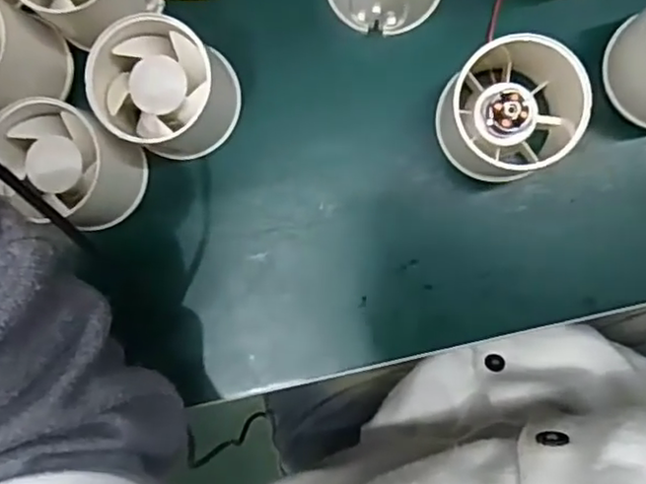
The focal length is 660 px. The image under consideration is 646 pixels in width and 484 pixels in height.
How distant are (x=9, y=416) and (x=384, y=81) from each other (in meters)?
0.207

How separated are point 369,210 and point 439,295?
51 mm

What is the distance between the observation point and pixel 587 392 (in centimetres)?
40.2

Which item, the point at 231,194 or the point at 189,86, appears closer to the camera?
the point at 189,86

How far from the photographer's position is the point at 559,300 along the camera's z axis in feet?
0.995

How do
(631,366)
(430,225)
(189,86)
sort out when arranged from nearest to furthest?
(189,86), (430,225), (631,366)

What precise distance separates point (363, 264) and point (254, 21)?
0.413 ft

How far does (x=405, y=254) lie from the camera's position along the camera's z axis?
0.309 m

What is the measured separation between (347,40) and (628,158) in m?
0.138

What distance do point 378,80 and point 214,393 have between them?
0.546 feet

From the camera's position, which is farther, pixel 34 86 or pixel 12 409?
pixel 34 86

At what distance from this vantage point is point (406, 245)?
0.309 m

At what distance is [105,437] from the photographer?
251mm

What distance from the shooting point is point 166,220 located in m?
0.318

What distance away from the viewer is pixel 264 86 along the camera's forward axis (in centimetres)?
31.4

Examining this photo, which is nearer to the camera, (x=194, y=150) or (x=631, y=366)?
(x=194, y=150)

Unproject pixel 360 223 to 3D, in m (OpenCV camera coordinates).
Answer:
(0.017, -0.009, 0.310)

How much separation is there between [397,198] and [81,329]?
14.9 cm

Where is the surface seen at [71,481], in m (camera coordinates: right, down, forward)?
(-0.086, 0.082, 0.229)

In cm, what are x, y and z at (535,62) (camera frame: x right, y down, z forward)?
(9.5, -8.0, 29.5)

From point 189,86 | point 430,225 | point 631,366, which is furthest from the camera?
point 631,366

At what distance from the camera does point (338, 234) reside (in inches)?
12.22

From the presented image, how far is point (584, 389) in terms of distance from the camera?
0.404m
